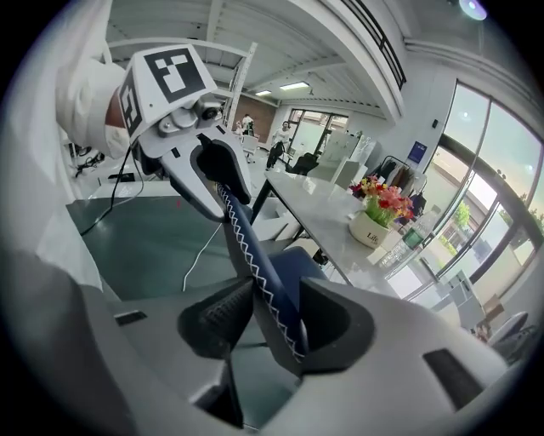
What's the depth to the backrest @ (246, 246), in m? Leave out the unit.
0.108

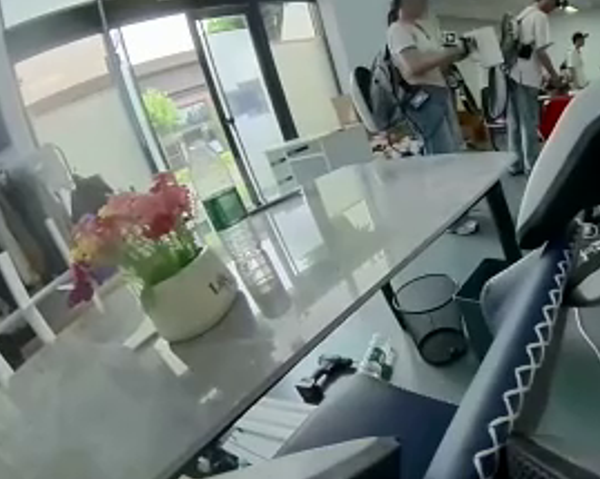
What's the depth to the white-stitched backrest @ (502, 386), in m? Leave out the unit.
0.092

